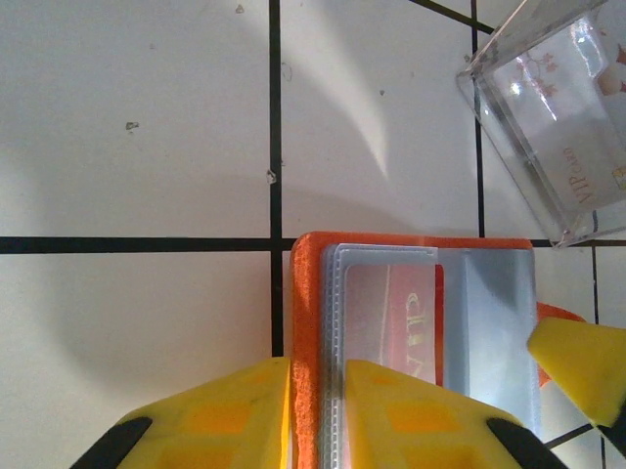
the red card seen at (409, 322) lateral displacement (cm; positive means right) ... 2.9
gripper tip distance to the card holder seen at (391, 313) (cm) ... 3.2
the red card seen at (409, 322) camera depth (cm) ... 12.0
